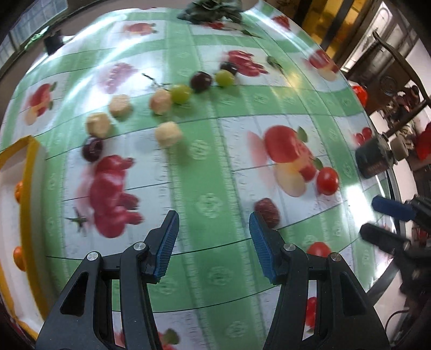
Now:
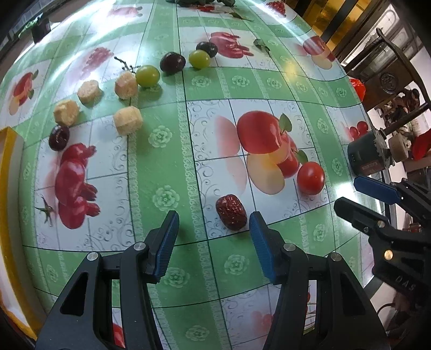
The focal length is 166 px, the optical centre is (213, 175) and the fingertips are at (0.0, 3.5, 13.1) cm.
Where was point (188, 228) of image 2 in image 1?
[229, 230]
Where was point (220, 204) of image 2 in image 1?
[258, 207]
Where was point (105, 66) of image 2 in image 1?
[132, 82]
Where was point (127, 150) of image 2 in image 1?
[168, 162]
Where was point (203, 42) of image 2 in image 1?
[225, 62]
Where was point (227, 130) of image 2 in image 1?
[256, 143]
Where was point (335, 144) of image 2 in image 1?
[344, 150]
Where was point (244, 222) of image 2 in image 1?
[278, 221]
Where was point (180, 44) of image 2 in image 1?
[202, 63]
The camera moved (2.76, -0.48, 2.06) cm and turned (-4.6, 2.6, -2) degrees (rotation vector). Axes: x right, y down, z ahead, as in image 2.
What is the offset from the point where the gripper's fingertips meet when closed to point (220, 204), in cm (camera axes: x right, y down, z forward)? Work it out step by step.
In image 1: (258, 207)
Lens distortion: small
Without the rotation = (258, 207) rotated by (4.6, -2.6, 2) degrees = (249, 194)
Shift in x = 249 − 220 = 29 px
Pixels from centre = 249 − 213 = 36 px
Depth = (focal length × move right − pixels from centre × move ahead) / shift = (166 × 2.76 − 36 × 2.06) / 29 = (458.16 − 74.16) / 29 = 384 / 29 = 13.2 cm
Right of the camera = (x − centre x) × depth / focal length = (220 − 213) × 13.2 / 166 = 0.6 cm
Down from the camera = (y − centre y) × depth / focal length = (204 − 175) × 13.2 / 166 = 2.3 cm
From the fingertips = (right, down, depth) − fingertips = (0.6, 2.3, 13.2) − (0.0, 3.5, 13.1) = (0.6, -1.2, 0.1) cm
Between the fingers? maybe
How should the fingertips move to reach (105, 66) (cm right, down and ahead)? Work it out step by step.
In image 1: (132, 82)
Lens distortion: too large to triangulate
Estimated depth ≈ 15.9 cm
Right of the camera ≈ -15.3 cm
Down from the camera ≈ -15.5 cm
From the fingertips = (right, down, depth) − fingertips = (-15.3, -15.5, 15.9) − (0.0, 3.5, 13.1) = (-15.3, -19.0, 2.8) cm
Between the fingers? no
